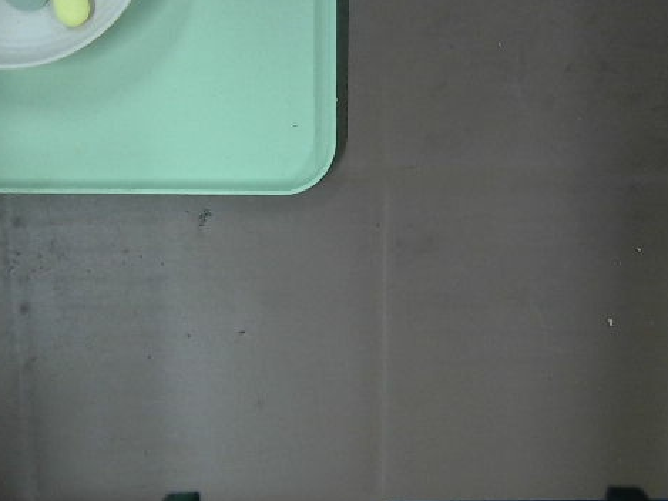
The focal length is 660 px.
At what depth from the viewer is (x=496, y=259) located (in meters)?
0.442

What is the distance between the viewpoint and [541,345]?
0.449 m

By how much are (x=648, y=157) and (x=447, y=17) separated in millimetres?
161

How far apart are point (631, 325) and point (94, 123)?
0.383m

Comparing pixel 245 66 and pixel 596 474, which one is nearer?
pixel 245 66

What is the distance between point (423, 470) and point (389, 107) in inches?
9.89

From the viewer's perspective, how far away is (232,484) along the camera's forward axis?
0.463 meters

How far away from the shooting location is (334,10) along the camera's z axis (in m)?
0.424

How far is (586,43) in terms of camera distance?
1.395 ft

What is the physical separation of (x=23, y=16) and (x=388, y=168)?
250 mm

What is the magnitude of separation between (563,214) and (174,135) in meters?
0.261

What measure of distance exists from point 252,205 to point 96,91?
0.123 metres

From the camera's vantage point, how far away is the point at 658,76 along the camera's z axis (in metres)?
0.427

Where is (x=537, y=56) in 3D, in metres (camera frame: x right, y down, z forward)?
(0.131, -0.125, 0.426)

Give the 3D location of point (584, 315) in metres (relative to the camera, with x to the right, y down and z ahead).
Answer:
(0.171, 0.044, 0.446)

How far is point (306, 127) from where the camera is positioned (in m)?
0.433

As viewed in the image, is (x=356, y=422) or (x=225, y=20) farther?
(x=356, y=422)

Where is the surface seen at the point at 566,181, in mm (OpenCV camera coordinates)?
(154, -46, 436)

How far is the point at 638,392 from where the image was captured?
17.80 inches

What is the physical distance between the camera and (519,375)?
17.79 inches

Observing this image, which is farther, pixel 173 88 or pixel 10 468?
pixel 10 468
